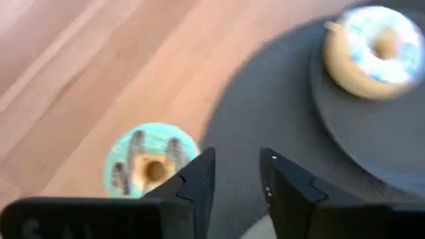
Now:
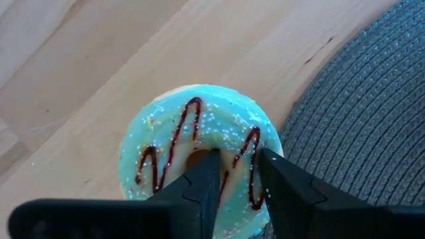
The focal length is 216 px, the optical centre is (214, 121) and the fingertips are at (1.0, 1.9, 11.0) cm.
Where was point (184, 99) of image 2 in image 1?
[131, 133]
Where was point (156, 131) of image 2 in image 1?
[119, 153]
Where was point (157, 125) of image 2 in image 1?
[119, 150]
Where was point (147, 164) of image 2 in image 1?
[118, 173]
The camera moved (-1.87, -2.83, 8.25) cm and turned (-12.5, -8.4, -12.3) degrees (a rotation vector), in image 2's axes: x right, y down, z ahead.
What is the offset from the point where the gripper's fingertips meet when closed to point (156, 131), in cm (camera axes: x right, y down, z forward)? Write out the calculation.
In image 1: (119, 153)
Lens distortion: small
Without the rotation = (119, 153) rotated by (12.5, 8.4, 12.3) degrees = (155, 89)
Parallax in y = 89 - 131 = -42 px
Pixels from centre = 89 - 121 = -32 px
Depth = (focal length · move down - pixels from centre · move ahead) / parallax = (216 · (-2.83) - (-32) · 8.25) / (-42) = (-611.28 - (-264)) / (-42) = -347.28 / (-42) = 8.3 cm
Right of the camera = (x - centre x) · depth / focal length = (156 - 214) · 8.3 / 216 = -2.2 cm
Down from the camera = (y - centre y) · depth / focal length = (131 - 121) · 8.3 / 216 = 0.4 cm
From the fingertips = (right, down, depth) - fingertips = (-2.2, 0.4, 8.3) - (1.0, 1.9, 11.0) = (-3.2, -1.5, -2.7) cm
Between the fingers? no
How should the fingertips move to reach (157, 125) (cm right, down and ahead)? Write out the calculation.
In image 1: (119, 150)
Lens distortion: small
Without the rotation = (119, 150) rotated by (12.5, 8.4, 12.3) degrees = (156, 86)
Parallax in y = 86 - 125 = -39 px
Pixels from centre = 86 - 121 = -35 px
Depth = (focal length · move down - pixels from centre · move ahead) / parallax = (216 · (-2.83) - (-35) · 8.25) / (-39) = (-611.28 - (-288.75)) / (-39) = -322.53 / (-39) = 8.3 cm
Right of the camera = (x - centre x) · depth / focal length = (157 - 214) · 8.3 / 216 = -2.2 cm
Down from the camera = (y - centre y) · depth / focal length = (125 - 121) · 8.3 / 216 = 0.2 cm
From the fingertips = (right, down, depth) - fingertips = (-2.2, 0.2, 8.3) - (1.0, 1.9, 11.0) = (-3.2, -1.7, -2.7) cm
Between the fingers? no
